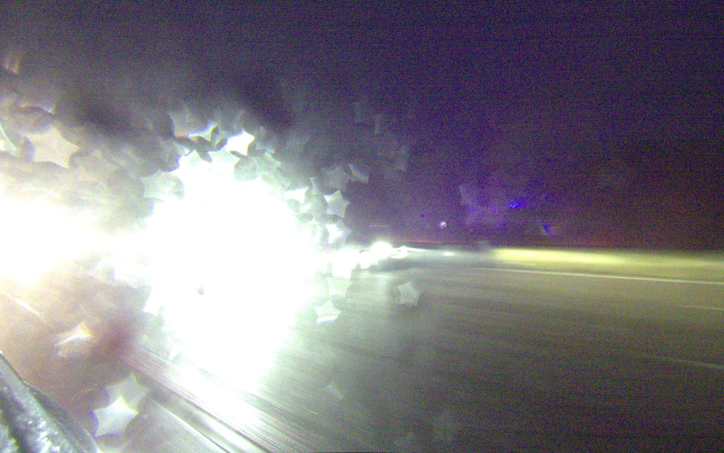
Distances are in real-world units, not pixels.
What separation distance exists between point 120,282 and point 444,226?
22.5m

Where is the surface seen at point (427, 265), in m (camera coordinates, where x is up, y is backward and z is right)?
(-1.57, -15.07, 2.83)

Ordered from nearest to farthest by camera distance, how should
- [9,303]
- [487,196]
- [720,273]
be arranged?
[9,303]
[720,273]
[487,196]

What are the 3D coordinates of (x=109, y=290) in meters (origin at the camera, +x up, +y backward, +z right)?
(-1.66, -9.91, -6.49)

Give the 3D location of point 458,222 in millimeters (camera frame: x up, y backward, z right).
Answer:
(197, -28279, 7691)

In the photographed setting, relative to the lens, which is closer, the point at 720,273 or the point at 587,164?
the point at 720,273

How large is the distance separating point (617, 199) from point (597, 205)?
3.46 feet

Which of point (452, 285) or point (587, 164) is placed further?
point (587, 164)

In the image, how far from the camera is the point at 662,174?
1279 inches

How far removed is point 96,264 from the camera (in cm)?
1872

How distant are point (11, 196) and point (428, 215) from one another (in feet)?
92.9

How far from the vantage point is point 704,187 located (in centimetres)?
3079

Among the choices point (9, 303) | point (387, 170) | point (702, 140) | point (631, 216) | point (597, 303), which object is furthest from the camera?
point (387, 170)

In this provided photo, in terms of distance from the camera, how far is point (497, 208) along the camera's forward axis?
26.5 metres

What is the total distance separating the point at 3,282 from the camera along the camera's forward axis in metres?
12.0

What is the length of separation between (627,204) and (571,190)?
3.00 meters

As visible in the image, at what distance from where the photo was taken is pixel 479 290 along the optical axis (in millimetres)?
8876

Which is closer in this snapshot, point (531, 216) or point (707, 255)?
point (707, 255)

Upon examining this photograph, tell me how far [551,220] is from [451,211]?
7.03 metres

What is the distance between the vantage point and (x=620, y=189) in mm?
21864

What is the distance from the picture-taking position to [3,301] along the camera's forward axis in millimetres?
8511

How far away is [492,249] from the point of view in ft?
87.2

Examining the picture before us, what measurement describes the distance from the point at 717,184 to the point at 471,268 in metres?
29.8
